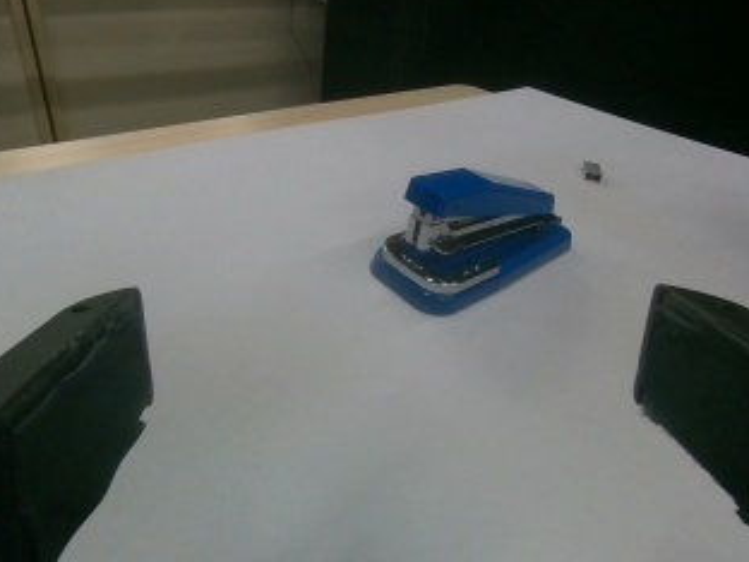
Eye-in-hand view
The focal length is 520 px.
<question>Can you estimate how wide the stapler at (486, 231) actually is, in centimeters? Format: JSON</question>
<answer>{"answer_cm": 7.1}</answer>
